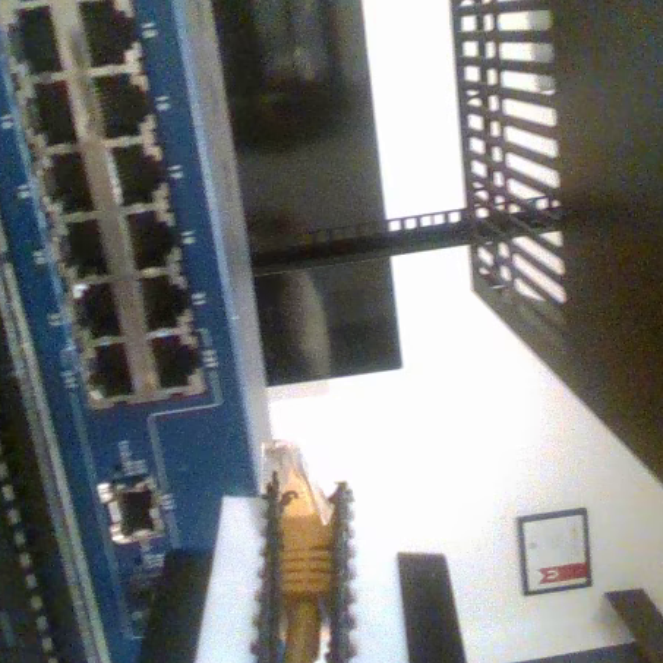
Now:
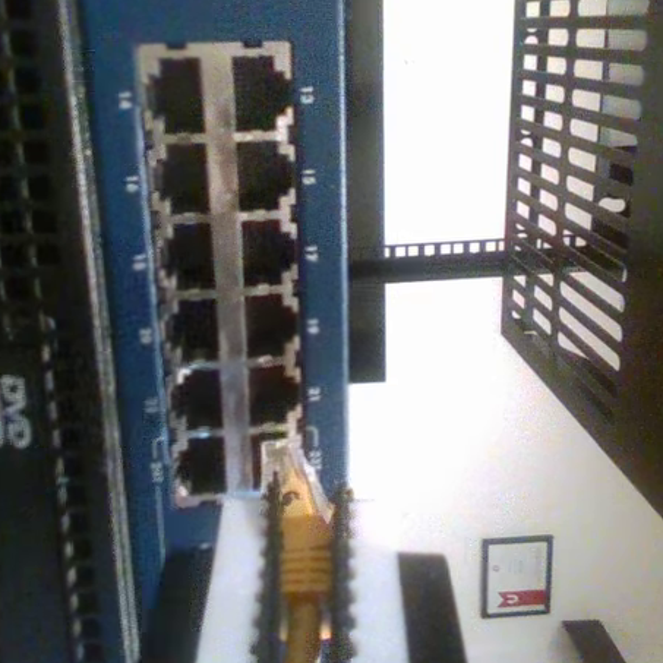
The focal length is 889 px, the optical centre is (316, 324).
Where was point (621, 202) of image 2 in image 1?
[551, 143]
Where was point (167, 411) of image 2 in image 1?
[70, 324]
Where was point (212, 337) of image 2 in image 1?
[100, 253]
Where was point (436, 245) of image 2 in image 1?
[419, 217]
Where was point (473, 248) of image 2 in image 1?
[452, 217]
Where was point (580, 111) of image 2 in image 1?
[509, 63]
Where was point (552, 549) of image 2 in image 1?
[587, 522]
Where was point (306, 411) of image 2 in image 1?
[196, 315]
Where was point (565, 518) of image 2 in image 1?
[598, 489]
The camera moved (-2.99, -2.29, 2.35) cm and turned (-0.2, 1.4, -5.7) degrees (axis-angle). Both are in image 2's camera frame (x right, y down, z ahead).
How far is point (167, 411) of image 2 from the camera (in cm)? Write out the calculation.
In image 1: (70, 324)
Lens distortion: small
Without the rotation = (70, 324) rotated by (0.2, -1.4, 5.7) degrees = (48, 295)
Shift in x = 48 − 167 = -119 px
Pixels from centre = 48 − 316 = -268 px
Depth = (focal length × move right − pixels from centre × move ahead) / shift = (889 × (-2.99) − (-268) × 2.35) / (-119) = (-2658.11 − (-629.8)) / (-119) = -2028.31 / (-119) = 17.0 cm
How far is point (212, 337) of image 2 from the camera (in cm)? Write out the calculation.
In image 1: (100, 253)
Lens distortion: small
Without the rotation = (100, 253) rotated by (0.2, -1.4, 5.7) degrees = (85, 227)
Shift in x = 85 − 212 = -127 px
Pixels from centre = 85 − 316 = -231 px
Depth = (focal length × move right − pixels from centre × move ahead) / shift = (889 × (-2.99) − (-231) × 2.35) / (-127) = (-2658.11 − (-542.85)) / (-127) = -2115.26 / (-127) = 16.7 cm
